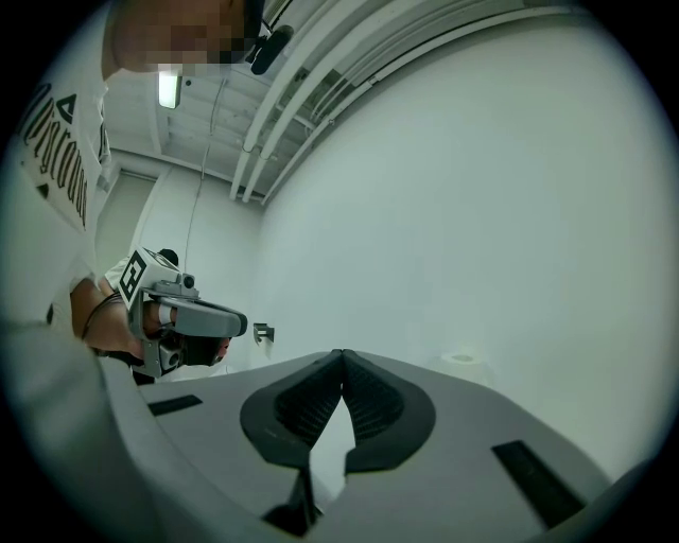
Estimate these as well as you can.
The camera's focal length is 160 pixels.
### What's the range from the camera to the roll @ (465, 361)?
Approximately 245mm.

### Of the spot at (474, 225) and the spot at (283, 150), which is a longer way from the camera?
The spot at (283, 150).

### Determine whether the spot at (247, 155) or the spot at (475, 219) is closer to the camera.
The spot at (475, 219).

